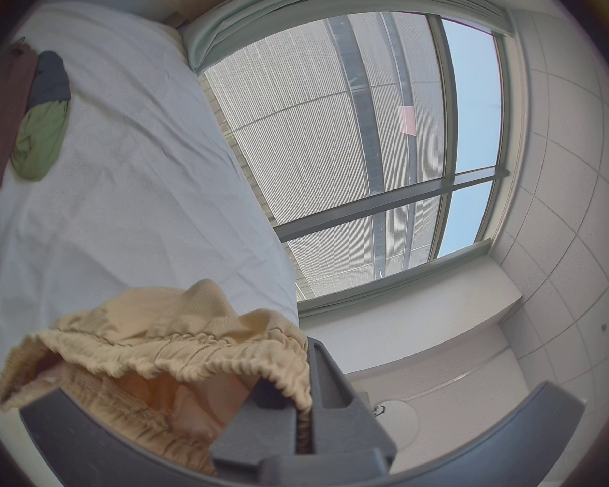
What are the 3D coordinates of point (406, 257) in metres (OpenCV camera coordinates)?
(1.182, 0.160, 1.887)

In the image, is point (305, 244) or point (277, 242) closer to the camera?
point (277, 242)

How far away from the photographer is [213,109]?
2.817 feet

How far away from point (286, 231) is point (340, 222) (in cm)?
44.5

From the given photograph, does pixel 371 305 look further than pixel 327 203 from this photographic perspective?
Yes

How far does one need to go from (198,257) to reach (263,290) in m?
0.42

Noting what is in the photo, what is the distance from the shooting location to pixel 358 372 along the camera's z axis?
1.56 meters

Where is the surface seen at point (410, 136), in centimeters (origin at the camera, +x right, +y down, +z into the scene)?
(82.3, -82.9, 112.4)

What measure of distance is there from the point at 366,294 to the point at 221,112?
2107 millimetres

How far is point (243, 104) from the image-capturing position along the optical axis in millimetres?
872

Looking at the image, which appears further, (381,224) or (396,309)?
(396,309)

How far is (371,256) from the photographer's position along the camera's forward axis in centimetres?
176.9

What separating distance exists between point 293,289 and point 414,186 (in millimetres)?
1372

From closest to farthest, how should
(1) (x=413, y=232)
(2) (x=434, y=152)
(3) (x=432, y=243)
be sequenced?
(2) (x=434, y=152) → (1) (x=413, y=232) → (3) (x=432, y=243)

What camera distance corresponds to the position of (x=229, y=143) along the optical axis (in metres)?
1.02

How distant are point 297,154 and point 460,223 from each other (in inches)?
78.58

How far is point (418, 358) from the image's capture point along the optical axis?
1.62 meters

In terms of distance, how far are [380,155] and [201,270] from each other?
54.37 inches

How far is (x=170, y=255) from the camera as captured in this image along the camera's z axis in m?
0.36

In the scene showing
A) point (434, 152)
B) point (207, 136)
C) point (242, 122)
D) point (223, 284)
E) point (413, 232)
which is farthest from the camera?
point (413, 232)

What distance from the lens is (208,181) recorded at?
2.034 ft

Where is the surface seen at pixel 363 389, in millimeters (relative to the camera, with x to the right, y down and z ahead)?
(724, 1732, 1670)

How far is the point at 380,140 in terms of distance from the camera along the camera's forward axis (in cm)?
114.0
